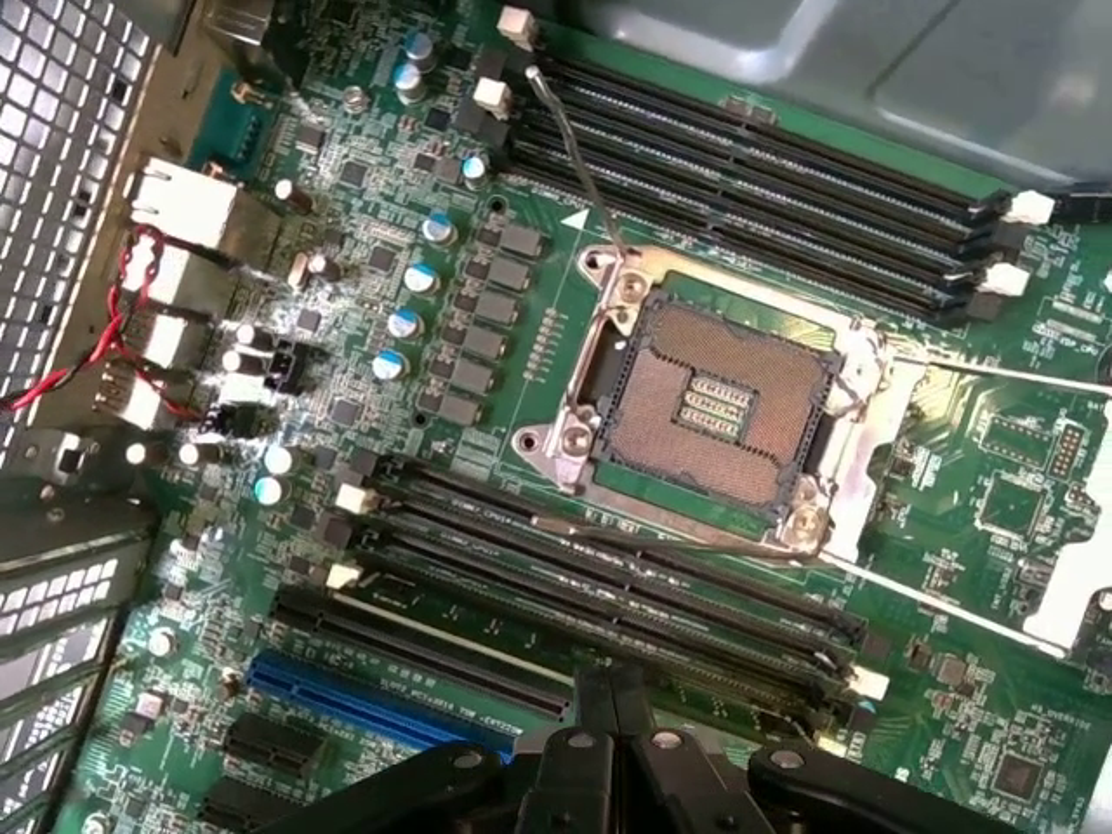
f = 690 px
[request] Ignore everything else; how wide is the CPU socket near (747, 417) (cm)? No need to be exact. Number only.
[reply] 9
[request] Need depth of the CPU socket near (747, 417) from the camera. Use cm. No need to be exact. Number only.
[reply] 20
